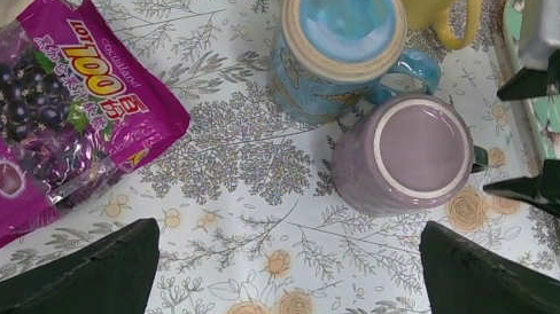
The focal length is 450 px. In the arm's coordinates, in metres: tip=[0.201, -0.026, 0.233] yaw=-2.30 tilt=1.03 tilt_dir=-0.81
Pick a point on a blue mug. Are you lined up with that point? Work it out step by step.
Blue mug: at (340, 53)
Where the gripper would land if it went straight down: (252, 239)
Error right in the picture ≈ 0.045 m
Error up in the picture ≈ 0.114 m
Picture right, in the arm's axes = (cos(yaw), sin(yaw)) = (cos(-2.30), sin(-2.30)) = (-0.666, -0.746)
Picture up, in the arm's axes = (-sin(yaw), cos(yaw)) = (0.746, -0.666)
Move = error right × picture right + error up × picture up = 0.045 × (-0.666, -0.746) + 0.114 × (0.746, -0.666) = (0.055, -0.109) m
New position = tip + move = (0.201, -0.026) + (0.055, -0.109) = (0.256, -0.135) m
Distance to move = √(0.055² + (-0.109)²) = 0.122 m
Lined up (within 0.02 m)? 0.122 ≥ 0.02, so no
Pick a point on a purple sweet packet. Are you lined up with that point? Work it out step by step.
Purple sweet packet: at (41, 111)
Where the gripper would land if it went straight down: (252, 239)
Error right in the picture ≈ -0.144 m
Error up in the picture ≈ 0.079 m
Picture right, in the arm's axes = (cos(yaw), sin(yaw)) = (cos(-2.30), sin(-2.30)) = (-0.666, -0.746)
Picture up, in the arm's axes = (-sin(yaw), cos(yaw)) = (0.746, -0.666)
Move = error right × picture right + error up × picture up = -0.144 × (-0.666, -0.746) + 0.079 × (0.746, -0.666) = (0.155, 0.055) m
New position = tip + move = (0.201, -0.026) + (0.155, 0.055) = (0.356, 0.029) m
Distance to move = √(0.155² + 0.055²) = 0.164 m
Lined up (within 0.02 m)? 0.164 ≥ 0.02, so no
